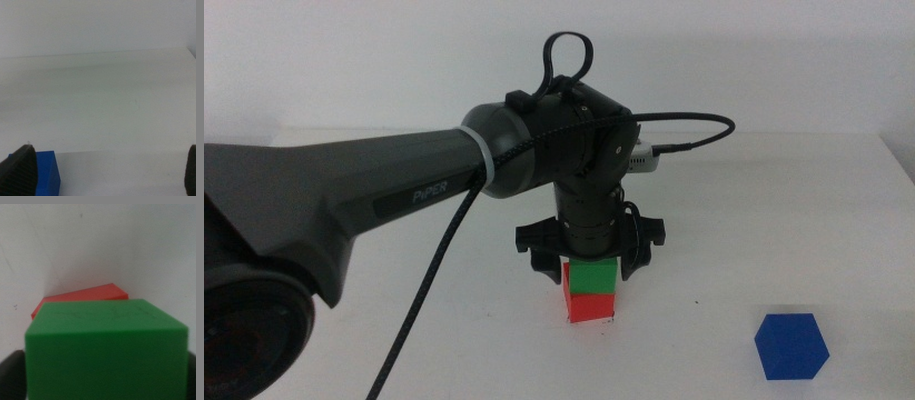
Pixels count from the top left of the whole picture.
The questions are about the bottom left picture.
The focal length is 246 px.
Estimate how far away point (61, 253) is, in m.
0.17
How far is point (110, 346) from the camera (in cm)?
9.2
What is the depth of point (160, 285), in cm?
17.7
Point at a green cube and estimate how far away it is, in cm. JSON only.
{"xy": [106, 351], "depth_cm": 9.2}
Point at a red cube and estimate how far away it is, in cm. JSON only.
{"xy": [79, 295], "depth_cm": 16.5}
